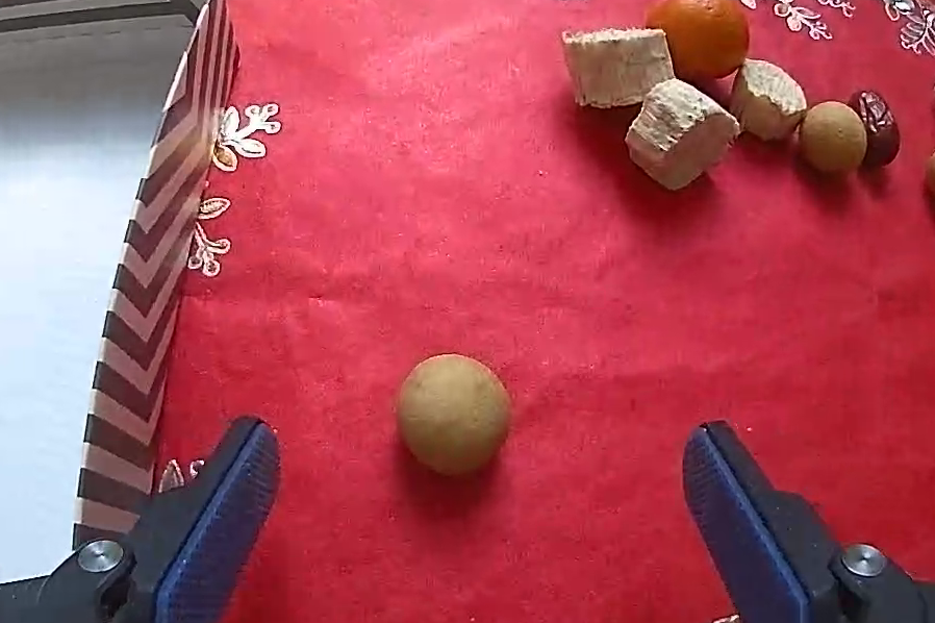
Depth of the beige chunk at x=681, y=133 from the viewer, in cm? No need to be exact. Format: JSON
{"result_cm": 16}
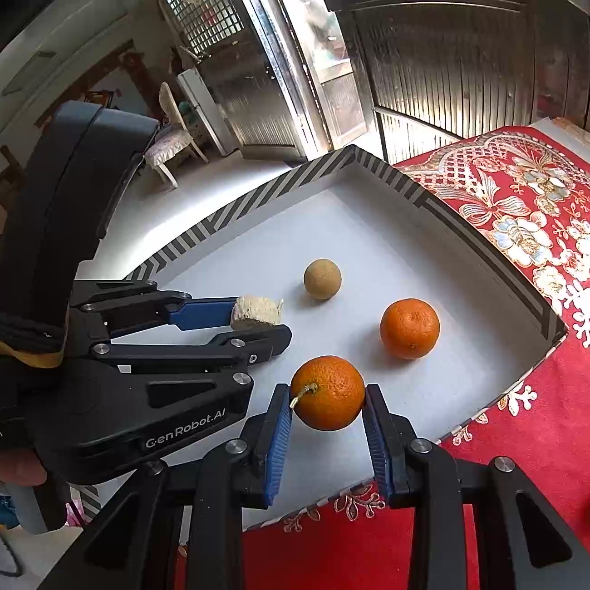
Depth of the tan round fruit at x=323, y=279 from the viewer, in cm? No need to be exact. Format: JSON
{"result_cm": 17}
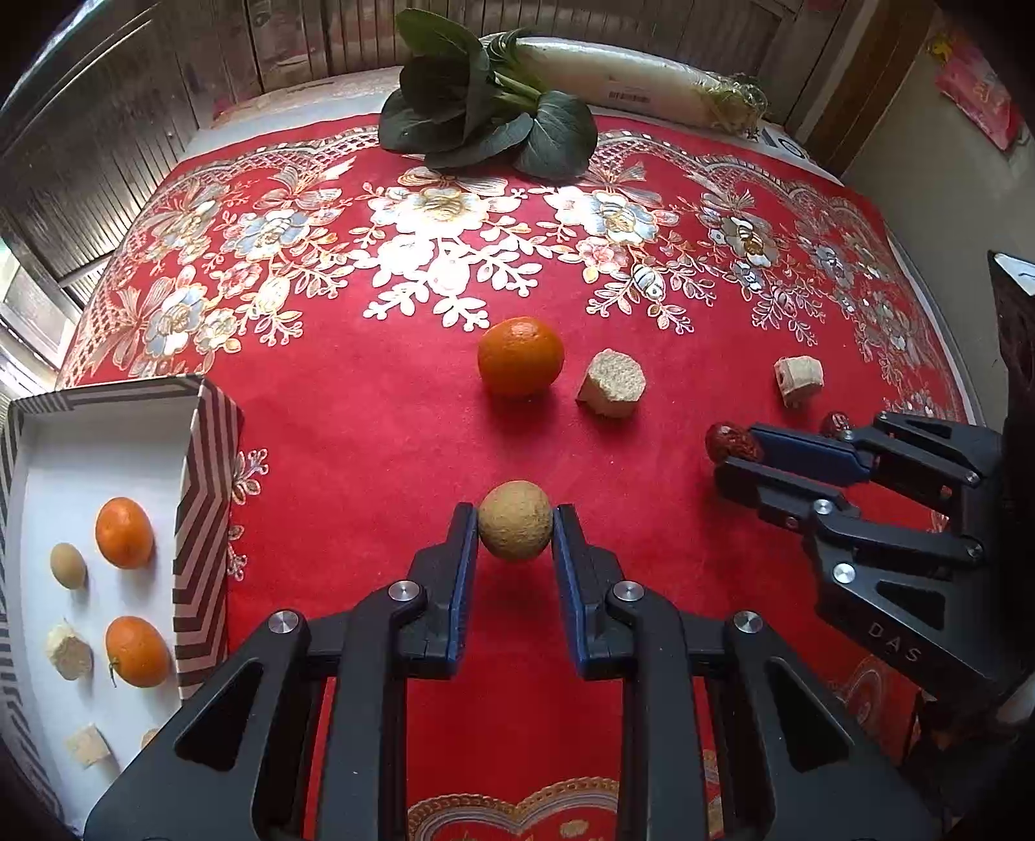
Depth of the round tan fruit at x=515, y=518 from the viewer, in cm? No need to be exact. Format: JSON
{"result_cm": 11}
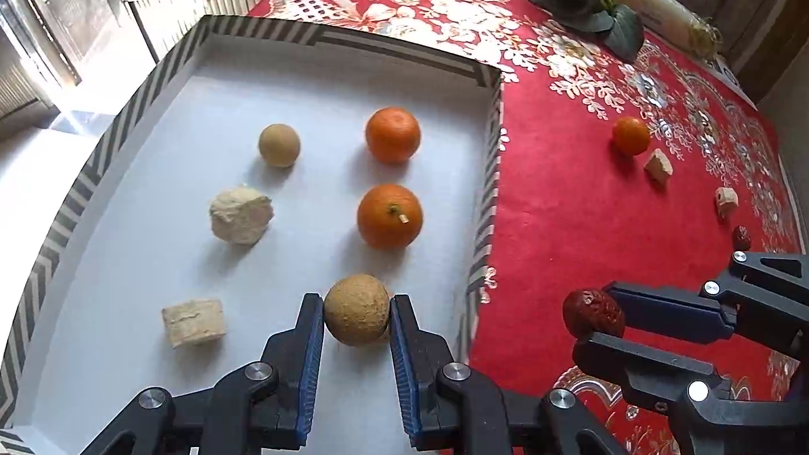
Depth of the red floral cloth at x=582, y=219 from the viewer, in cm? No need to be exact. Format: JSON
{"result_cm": 20}
